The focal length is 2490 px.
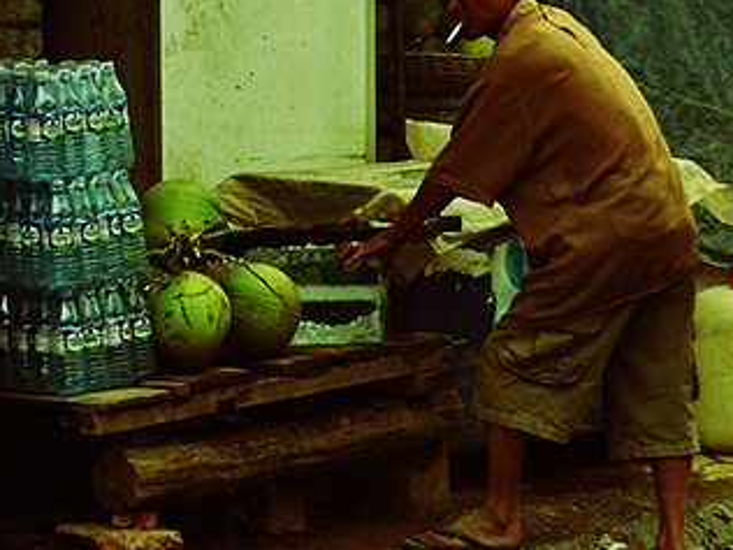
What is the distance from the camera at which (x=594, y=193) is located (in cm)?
768

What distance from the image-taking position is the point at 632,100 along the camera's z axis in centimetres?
776

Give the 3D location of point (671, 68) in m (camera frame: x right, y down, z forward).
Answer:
(1.22, -0.83, 10.01)

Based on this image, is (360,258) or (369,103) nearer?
(360,258)

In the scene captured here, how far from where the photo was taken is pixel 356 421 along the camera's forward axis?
8.08 m

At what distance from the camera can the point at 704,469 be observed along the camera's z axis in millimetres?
9302

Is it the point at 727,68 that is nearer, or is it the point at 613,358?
the point at 613,358

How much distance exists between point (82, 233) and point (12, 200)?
9.2 inches

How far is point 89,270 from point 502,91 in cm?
138

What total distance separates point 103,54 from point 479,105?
2.38 m

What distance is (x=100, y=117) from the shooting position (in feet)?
24.6

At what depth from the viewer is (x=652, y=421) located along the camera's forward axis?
7925mm

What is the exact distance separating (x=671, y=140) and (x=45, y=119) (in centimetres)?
350

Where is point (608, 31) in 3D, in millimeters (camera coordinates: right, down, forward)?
(937, -943, 9674)

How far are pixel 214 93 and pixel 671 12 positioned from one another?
6.32 feet

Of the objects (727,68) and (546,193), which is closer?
(546,193)

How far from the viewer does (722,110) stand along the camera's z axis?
10.3 metres

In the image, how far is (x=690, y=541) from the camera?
8550 millimetres

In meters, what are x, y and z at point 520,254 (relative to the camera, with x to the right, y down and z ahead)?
(0.56, -0.08, 9.04)

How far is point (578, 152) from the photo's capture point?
7683mm

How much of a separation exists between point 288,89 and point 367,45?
0.46 m
